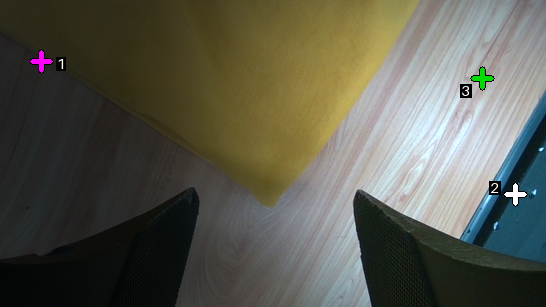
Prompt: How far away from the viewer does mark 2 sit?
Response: Approximately 24.0 centimeters

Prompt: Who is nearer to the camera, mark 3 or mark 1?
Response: Mark 1

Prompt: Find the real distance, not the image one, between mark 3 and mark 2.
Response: Approximately 10.9 centimeters

